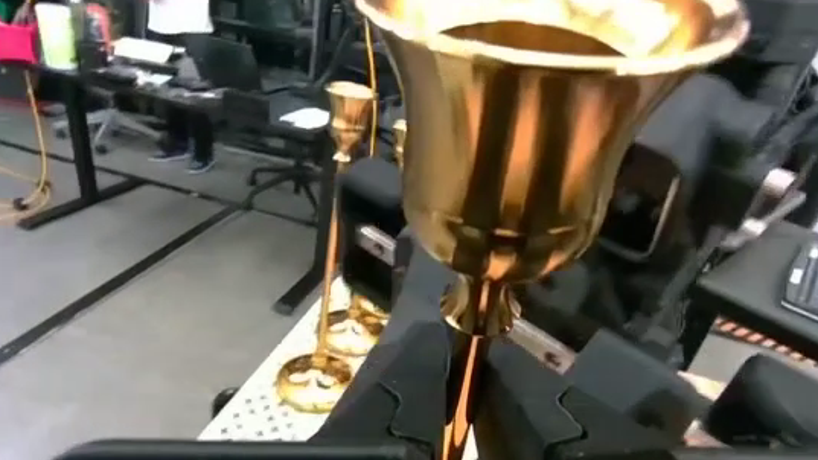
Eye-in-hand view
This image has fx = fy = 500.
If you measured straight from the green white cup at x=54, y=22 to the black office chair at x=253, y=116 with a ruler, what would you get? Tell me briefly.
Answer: Straight line: 87.1 centimetres.
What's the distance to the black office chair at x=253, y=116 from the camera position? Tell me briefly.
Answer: Depth: 178.3 centimetres.
